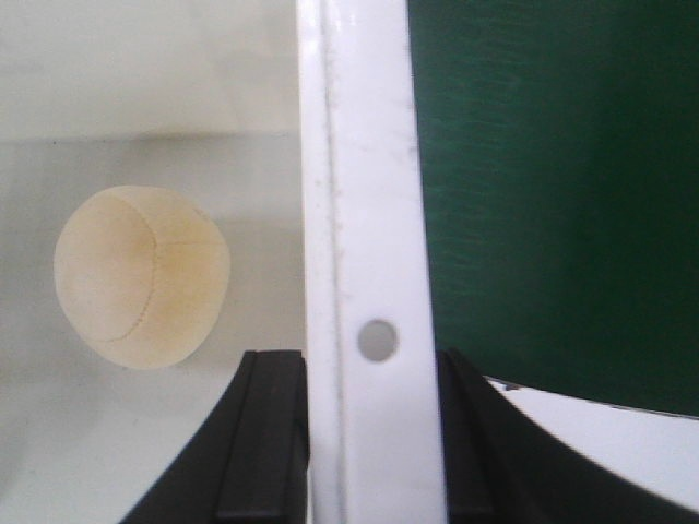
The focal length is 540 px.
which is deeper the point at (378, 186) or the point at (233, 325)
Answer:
the point at (233, 325)
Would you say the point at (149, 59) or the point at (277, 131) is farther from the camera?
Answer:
the point at (277, 131)
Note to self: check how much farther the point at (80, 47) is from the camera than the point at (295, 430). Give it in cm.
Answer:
14 centimeters
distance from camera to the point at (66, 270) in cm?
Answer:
25 centimeters
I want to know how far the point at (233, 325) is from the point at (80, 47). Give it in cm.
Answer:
15 centimeters
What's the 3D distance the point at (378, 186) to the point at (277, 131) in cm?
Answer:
24 centimeters
